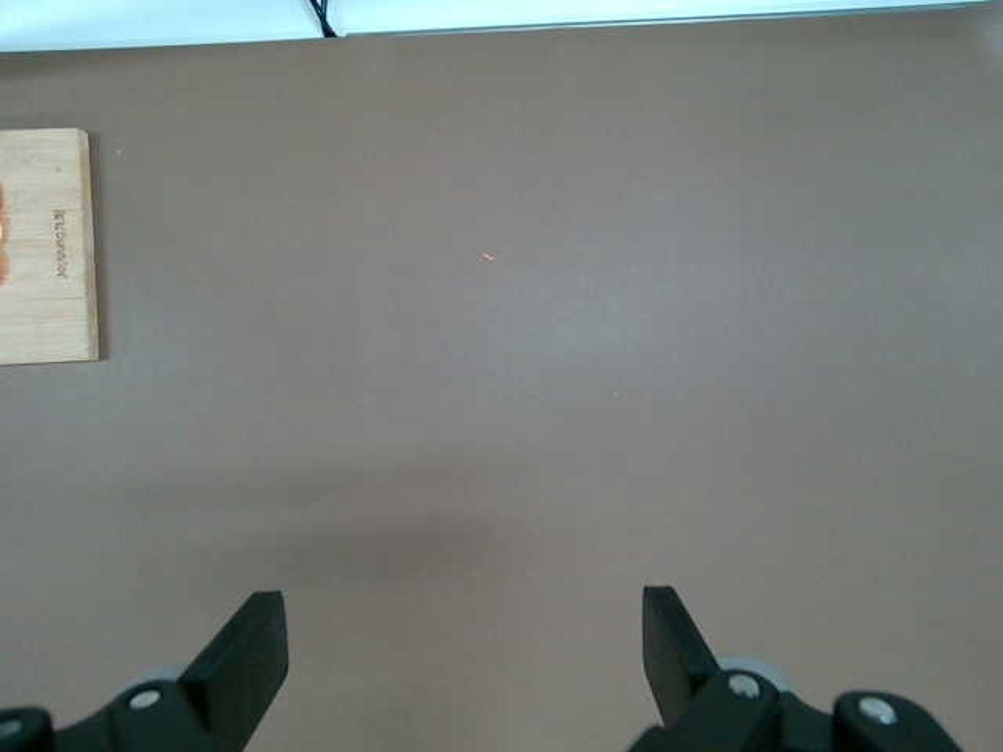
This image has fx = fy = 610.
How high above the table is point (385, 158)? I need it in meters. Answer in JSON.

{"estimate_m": 0.000}

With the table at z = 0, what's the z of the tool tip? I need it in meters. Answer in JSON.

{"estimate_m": 0.472}

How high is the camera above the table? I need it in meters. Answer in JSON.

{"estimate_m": 0.636}

